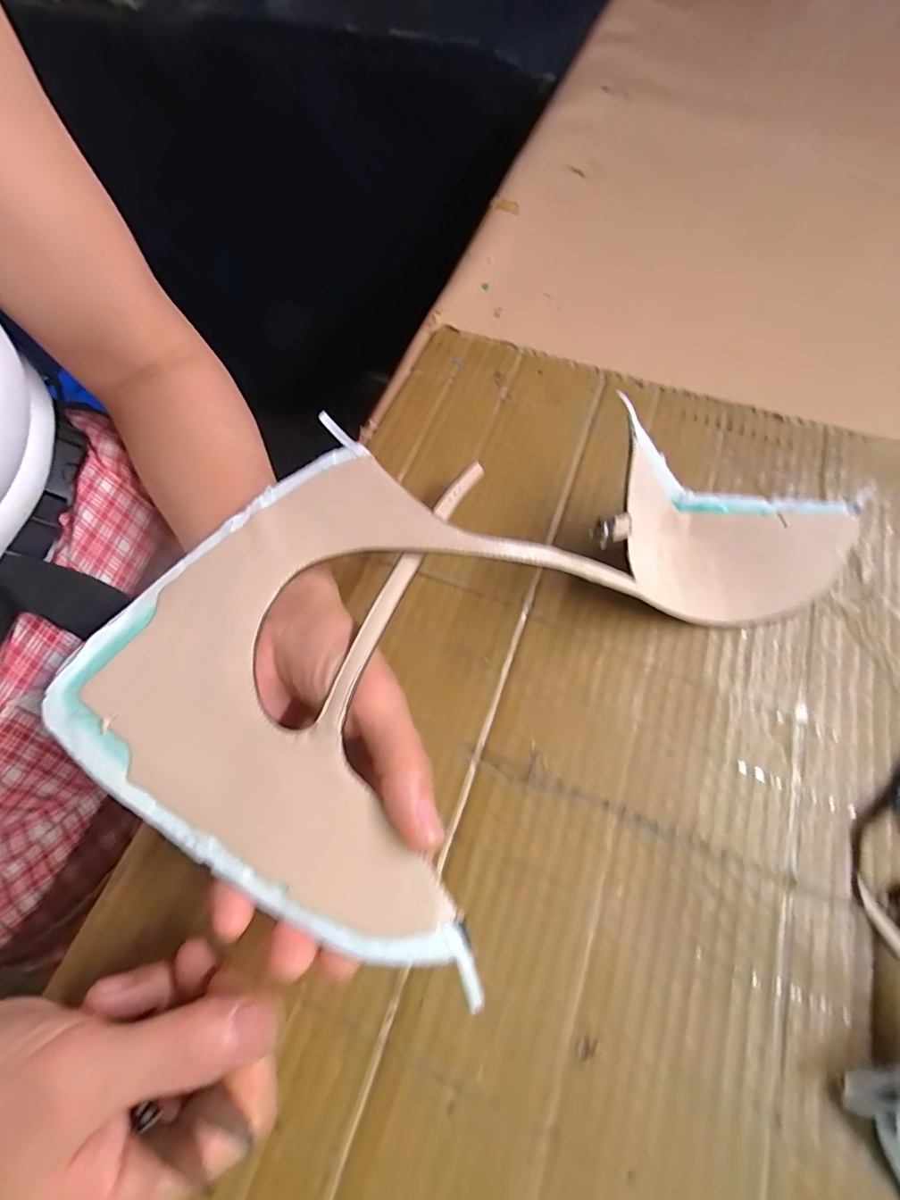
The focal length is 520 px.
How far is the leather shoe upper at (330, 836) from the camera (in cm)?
23.8
